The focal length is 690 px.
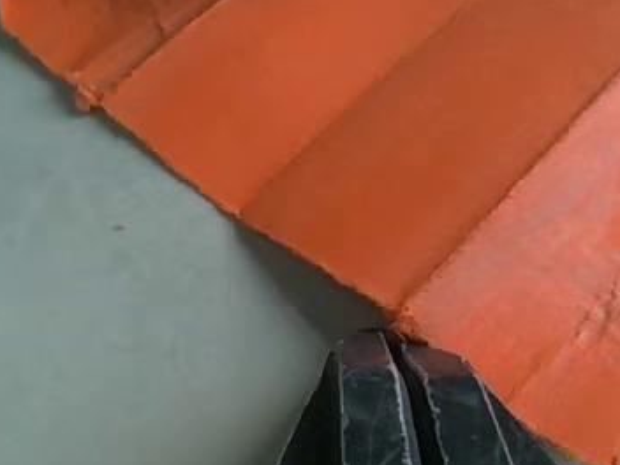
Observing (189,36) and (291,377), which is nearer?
(291,377)

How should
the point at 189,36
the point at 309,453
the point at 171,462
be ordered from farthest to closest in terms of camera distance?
the point at 189,36, the point at 171,462, the point at 309,453

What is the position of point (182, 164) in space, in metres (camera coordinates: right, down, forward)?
(-0.023, -0.012, 0.130)

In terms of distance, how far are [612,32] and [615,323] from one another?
2.39 inches

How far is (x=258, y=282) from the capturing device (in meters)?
0.12

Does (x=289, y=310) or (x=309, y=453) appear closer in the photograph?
(x=309, y=453)

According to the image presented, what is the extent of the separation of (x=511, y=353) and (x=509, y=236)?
0.064 ft

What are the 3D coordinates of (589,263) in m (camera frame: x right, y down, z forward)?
(0.044, 0.005, 0.107)

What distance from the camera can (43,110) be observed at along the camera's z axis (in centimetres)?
14.1

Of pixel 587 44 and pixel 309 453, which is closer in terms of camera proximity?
pixel 309 453

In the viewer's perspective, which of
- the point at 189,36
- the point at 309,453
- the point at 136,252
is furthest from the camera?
the point at 189,36

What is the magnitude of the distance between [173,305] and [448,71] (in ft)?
0.23

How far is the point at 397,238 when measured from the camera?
11.3cm

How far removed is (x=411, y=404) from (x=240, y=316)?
4.6 centimetres

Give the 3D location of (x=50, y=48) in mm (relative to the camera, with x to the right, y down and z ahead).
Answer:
(-54, -38, 149)

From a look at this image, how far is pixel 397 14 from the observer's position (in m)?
0.14

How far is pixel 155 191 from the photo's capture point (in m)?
0.13

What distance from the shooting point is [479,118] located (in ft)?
0.41

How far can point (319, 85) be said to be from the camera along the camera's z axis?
137 millimetres

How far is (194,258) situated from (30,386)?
3.3cm

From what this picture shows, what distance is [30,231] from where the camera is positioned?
5.00 inches

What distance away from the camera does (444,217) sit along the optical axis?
11.2 cm

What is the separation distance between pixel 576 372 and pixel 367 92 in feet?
0.22
